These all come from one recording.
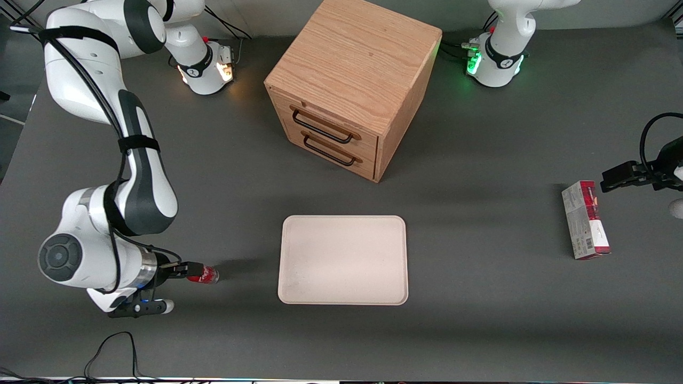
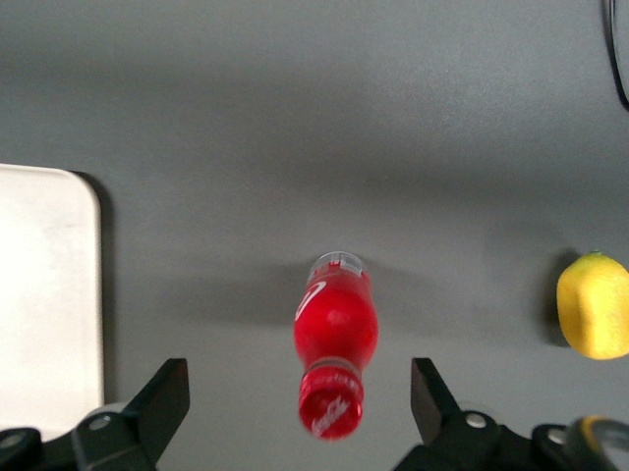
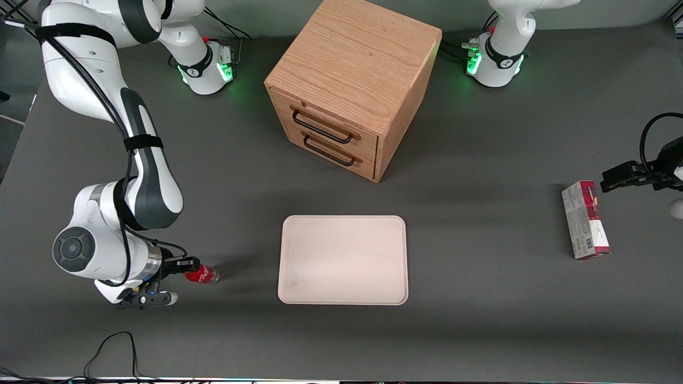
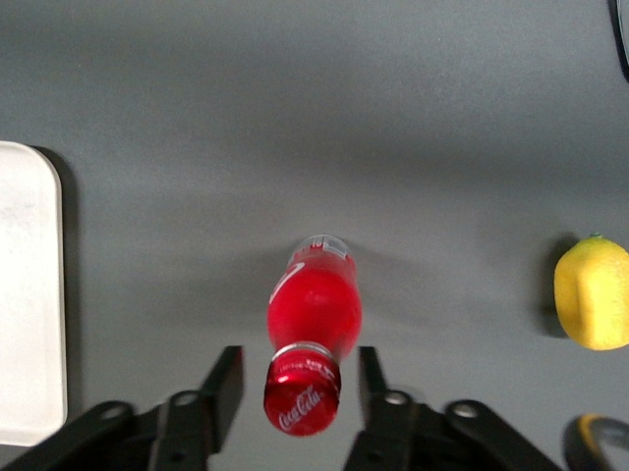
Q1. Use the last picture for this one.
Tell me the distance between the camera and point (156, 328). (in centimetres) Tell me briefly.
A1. Point (156, 328) appears at a camera distance of 32.0 centimetres.

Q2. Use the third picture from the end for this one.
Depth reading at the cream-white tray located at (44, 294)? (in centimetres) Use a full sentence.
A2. In camera coordinates, the cream-white tray located at (44, 294) has a depth of 34.3 centimetres.

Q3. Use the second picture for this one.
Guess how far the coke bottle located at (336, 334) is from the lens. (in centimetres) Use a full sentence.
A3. From where the picture was taken, the coke bottle located at (336, 334) is about 19.6 centimetres away.

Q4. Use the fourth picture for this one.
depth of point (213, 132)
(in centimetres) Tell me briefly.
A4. Measured from the camera, point (213, 132) is 29.1 centimetres away.

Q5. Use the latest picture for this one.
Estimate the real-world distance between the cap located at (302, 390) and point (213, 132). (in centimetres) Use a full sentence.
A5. A string stretched from the cap located at (302, 390) to point (213, 132) would measure 22.3 centimetres.

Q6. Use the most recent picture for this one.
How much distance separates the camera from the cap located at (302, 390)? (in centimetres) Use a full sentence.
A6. The camera sees the cap located at (302, 390) at a depth of 12.7 centimetres.

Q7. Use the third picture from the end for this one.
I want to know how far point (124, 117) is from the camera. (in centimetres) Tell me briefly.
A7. The camera is separated from point (124, 117) by 31.4 centimetres.

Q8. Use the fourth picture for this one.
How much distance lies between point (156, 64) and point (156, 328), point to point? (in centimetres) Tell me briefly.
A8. The estimated distance from point (156, 328) to point (156, 64) is 21.2 centimetres.

